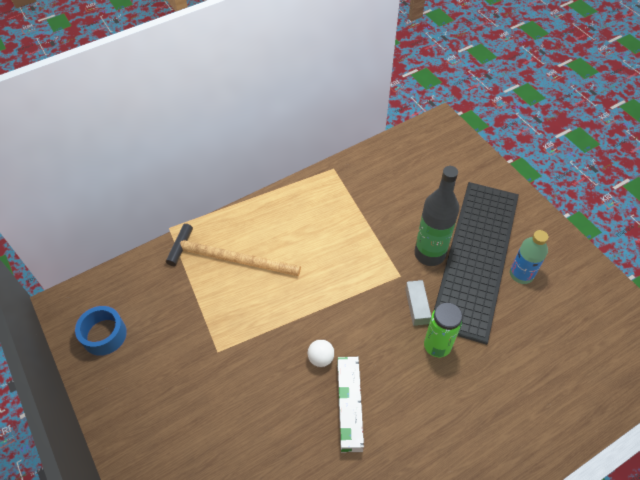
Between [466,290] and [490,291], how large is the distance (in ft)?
0.18

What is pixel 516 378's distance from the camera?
1298 mm

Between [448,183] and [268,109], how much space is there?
2.440 ft

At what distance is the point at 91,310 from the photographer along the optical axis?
53.00 inches

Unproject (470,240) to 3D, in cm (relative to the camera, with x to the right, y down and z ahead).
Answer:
(36.3, 0.1, 147.6)

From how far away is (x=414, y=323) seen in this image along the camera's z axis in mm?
1360

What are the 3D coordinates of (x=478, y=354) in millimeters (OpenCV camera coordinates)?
(344, 249, 1329)

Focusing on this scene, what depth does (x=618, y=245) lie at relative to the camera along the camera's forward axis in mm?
2427

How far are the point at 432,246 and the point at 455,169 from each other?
223 mm

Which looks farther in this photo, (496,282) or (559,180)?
(559,180)

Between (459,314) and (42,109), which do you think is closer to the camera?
(459,314)

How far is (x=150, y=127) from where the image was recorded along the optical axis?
1607mm

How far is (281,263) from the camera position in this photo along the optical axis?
1435 mm

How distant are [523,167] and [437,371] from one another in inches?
63.23

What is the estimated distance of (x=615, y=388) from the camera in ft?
4.21

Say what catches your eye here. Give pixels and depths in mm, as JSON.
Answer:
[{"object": "keyboard", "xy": [478, 258], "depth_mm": 1447}, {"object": "jar", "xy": [443, 329], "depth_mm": 1219}]

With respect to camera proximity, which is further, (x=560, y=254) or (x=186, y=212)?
(x=186, y=212)

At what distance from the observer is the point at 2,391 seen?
6.948 feet
